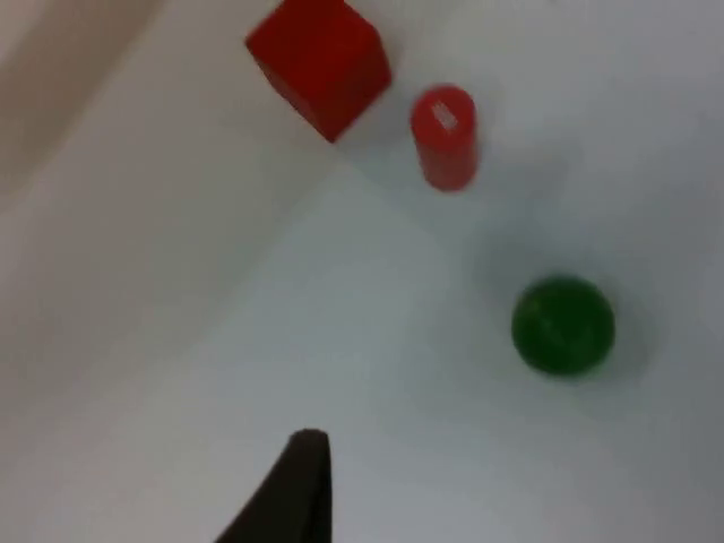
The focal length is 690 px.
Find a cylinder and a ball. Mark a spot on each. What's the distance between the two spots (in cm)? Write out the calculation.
Cylinder: at (444, 137), depth ≈ 29.7 cm
Ball: at (561, 326), depth ≈ 29.9 cm
Gap across the image ≈ 9.6 cm
Depth gap = 29.9 − 29.7 = 0.2 cm
Total distance = √(gap across the image² + depth gap²) = √(9.6² + 0.2²) = 9.6 cm
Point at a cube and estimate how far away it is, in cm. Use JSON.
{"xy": [318, 65], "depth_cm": 32.2}
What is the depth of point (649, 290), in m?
0.333
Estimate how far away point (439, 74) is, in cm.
37.0
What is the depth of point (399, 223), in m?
0.357
